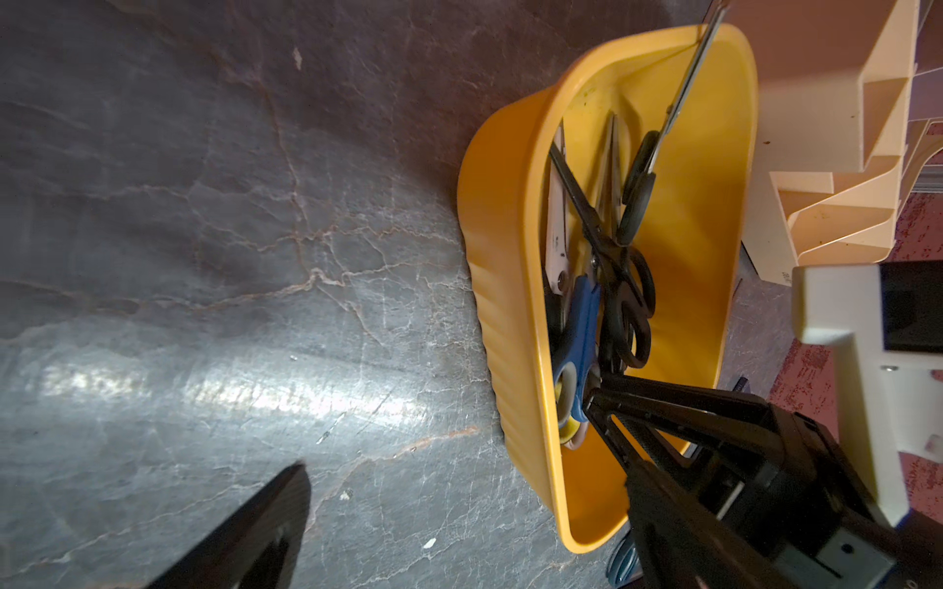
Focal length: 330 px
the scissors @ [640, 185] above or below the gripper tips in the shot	above
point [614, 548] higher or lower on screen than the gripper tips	lower
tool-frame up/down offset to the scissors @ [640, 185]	up by 2.1 in
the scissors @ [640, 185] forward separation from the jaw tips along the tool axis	5.4 in
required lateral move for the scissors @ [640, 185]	right
